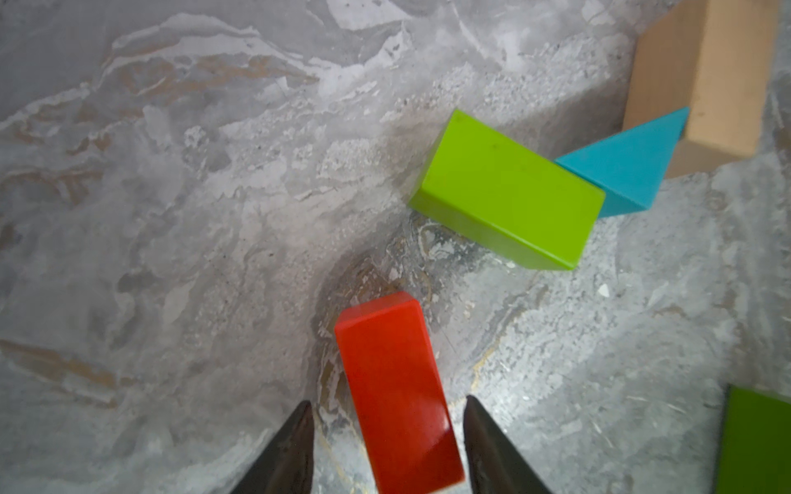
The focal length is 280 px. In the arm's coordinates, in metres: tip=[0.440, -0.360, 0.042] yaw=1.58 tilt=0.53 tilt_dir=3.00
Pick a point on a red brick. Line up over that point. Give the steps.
Red brick: pixel (384, 341)
Where the gripper would land: (388, 409)
Offset right in the image ≈ -0.002 m
Offset up in the image ≈ 0.024 m
Image right, in the arm's axes = (cos(yaw), sin(yaw)) = (cos(1.58), sin(1.58)) = (-0.009, 1.000)
Image up, in the arm's axes = (-sin(yaw), cos(yaw)) = (-1.000, -0.009)
Move = offset right * image right + offset up * image up = -0.002 * (-0.009, 1.000) + 0.024 * (-1.000, -0.009) = (-0.024, -0.002) m
Goal = tip + move = (0.440, -0.360) + (-0.024, -0.002) = (0.416, -0.362) m
Distance to move = sqrt((-0.024)^2 + (-0.002)^2) = 0.024 m
Already lined up (within 0.02 m)? 0.024 >= 0.02, so no
